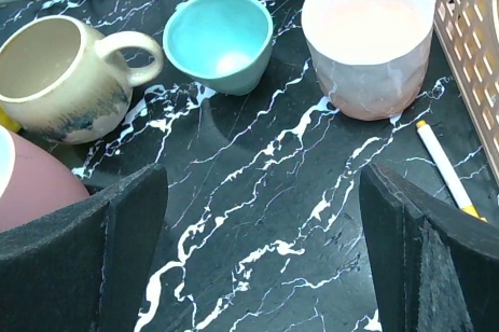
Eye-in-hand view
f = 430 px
Prompt: Which side of the cream-pink cup at 366,40, right or left in the camera view, faces away from the teal cup at 219,40?
Response: right

Prompt: Which side of the teal cup at 219,40 would I tap, left or right as seen in the image, to move it farther from the cream-pink cup at 366,40?
Response: right

Prompt: Of the right or left border of the picture, which does the orange perforated organizer at 487,66 sit nearer to?
Response: right

